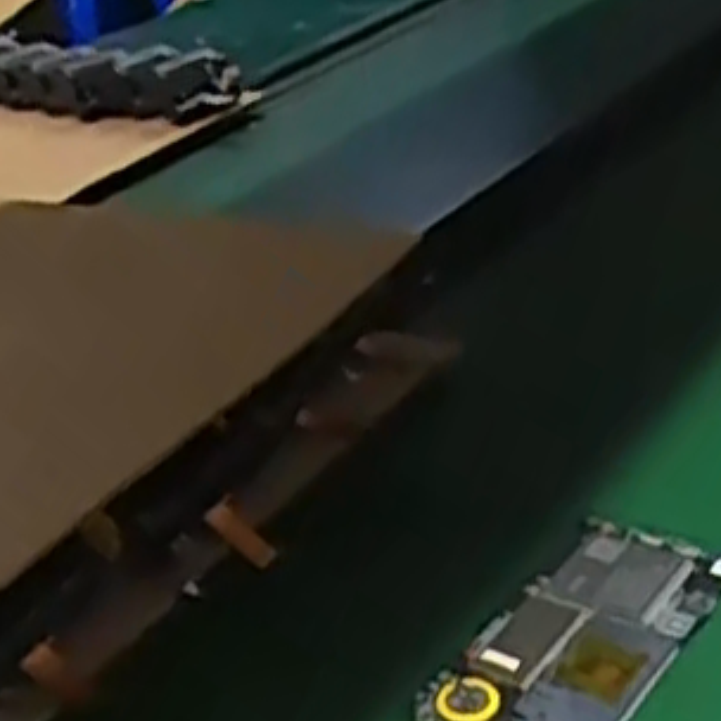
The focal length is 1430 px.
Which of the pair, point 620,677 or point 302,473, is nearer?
point 620,677

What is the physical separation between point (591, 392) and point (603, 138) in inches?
9.24

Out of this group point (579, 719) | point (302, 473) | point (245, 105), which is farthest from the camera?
point (245, 105)

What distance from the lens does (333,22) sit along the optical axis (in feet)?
4.60

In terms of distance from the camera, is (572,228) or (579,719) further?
(572,228)

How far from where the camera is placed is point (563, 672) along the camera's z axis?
1.593 ft

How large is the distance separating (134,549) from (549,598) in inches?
6.24

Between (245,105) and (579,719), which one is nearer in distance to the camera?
(579,719)

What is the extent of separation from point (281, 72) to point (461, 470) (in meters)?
0.61

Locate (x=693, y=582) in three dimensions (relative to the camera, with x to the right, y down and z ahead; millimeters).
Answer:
(119, 79, 516)

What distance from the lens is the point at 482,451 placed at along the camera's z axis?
69.9cm

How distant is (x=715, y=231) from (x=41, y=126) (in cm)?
56.3

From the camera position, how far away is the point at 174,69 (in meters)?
1.11

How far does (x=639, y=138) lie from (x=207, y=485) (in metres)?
0.73

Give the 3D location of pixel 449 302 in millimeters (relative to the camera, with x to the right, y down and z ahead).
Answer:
(78, -51, 1253)

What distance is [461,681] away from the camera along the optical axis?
1.576 ft

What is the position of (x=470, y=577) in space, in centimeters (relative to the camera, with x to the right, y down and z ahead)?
(5.2, 10.2, 67.7)

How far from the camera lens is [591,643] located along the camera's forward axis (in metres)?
0.49

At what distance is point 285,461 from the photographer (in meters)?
0.63

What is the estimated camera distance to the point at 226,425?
0.60m

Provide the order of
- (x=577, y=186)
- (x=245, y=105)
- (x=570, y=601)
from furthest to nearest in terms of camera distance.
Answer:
(x=577, y=186)
(x=245, y=105)
(x=570, y=601)

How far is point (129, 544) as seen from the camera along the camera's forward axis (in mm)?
551

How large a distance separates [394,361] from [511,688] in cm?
23.7
